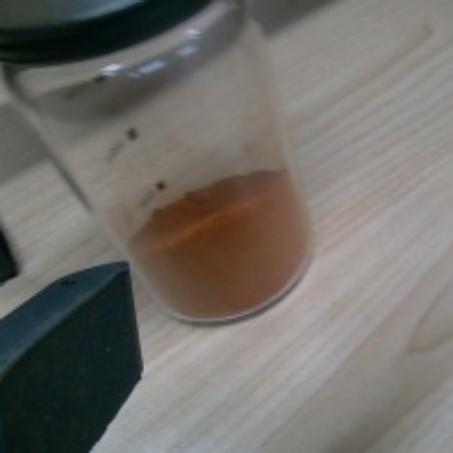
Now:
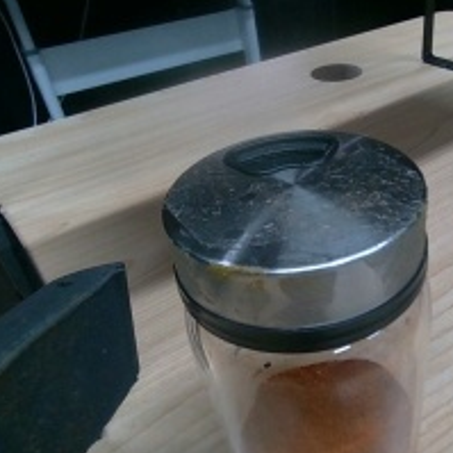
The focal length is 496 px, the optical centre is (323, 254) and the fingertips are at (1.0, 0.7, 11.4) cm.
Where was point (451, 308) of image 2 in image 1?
[365, 119]
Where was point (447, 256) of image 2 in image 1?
[365, 75]
